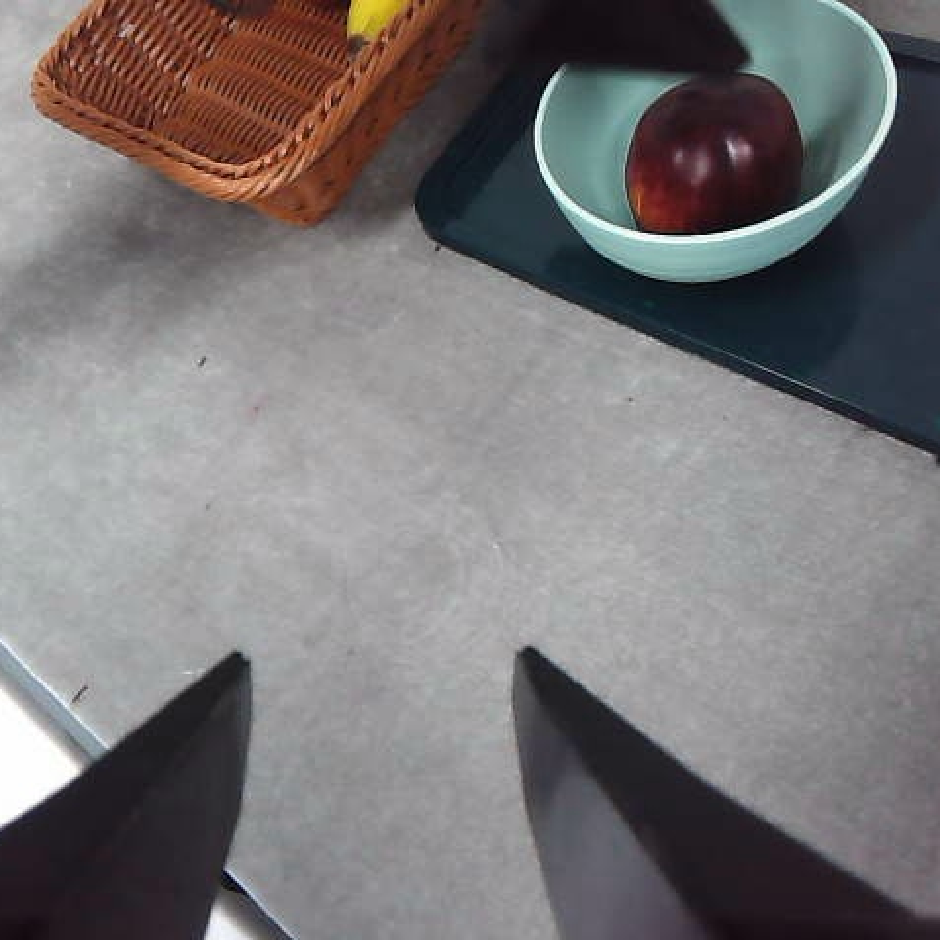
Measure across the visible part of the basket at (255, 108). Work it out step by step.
Physical size ≈ 17.6 cm
Edge pixels: (44, 112), (404, 112)
Size in the image = 404 − 44 = 360 px
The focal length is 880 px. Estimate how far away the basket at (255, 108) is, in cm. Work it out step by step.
Distance from the camera = focal length × physical size / size in the image = 880 × 17.6 / 360 = 43.0 cm
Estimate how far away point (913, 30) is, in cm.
36.9
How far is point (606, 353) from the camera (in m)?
0.351
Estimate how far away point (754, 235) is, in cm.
29.3
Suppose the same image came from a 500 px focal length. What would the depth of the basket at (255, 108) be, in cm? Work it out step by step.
Distance from the camera = focal length × physical size / size in the image = 500 × 17.6 / 360 = 24.4 cm
